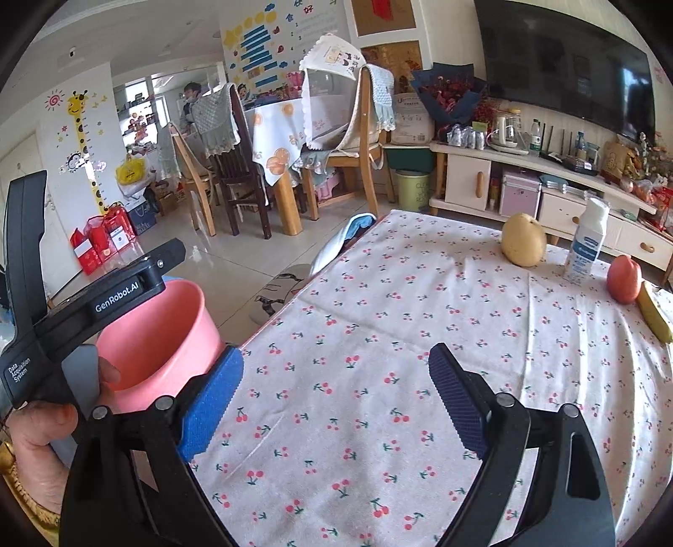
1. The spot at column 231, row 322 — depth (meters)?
1.006m
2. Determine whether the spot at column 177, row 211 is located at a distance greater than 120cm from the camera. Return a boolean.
true
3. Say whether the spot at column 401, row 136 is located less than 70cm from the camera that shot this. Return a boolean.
false
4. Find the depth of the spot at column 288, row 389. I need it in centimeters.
24.1cm
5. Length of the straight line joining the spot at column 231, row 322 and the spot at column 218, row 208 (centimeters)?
161.4cm
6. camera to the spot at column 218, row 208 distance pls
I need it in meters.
2.198m
